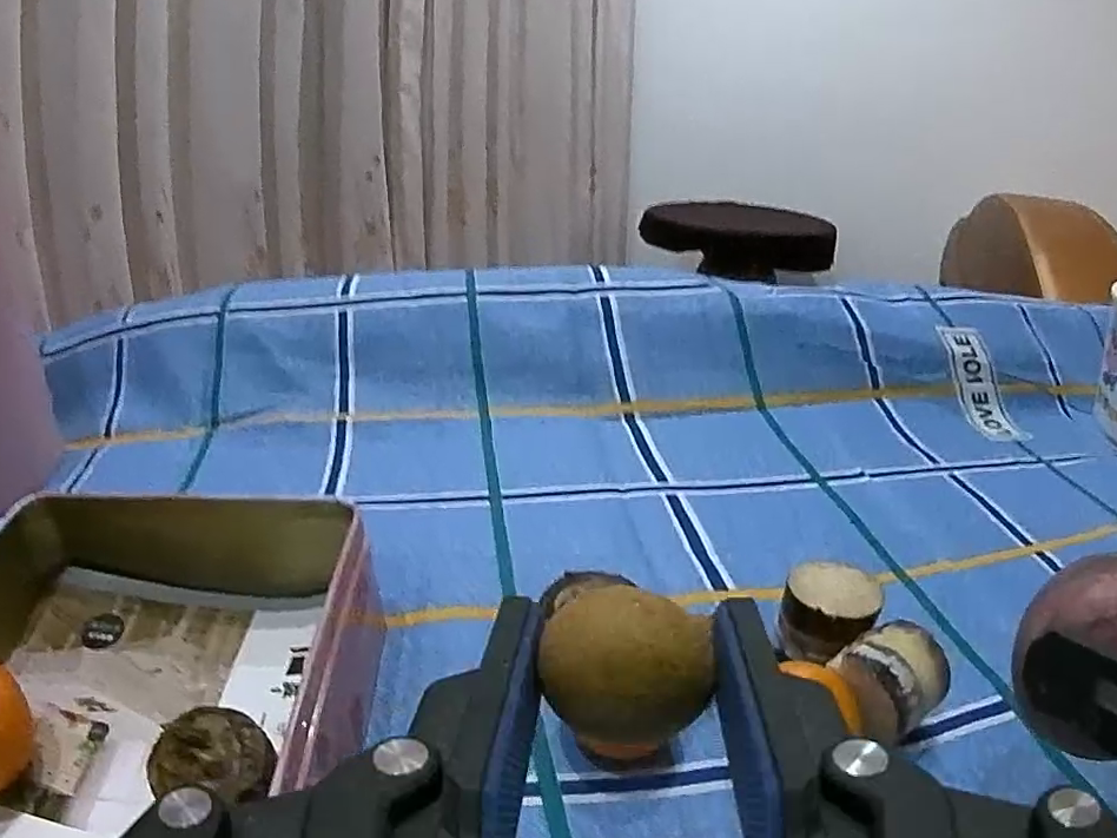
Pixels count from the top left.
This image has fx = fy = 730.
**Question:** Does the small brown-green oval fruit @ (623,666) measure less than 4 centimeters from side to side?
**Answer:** Yes

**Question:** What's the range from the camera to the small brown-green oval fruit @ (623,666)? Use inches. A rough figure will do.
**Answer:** About 4 inches.

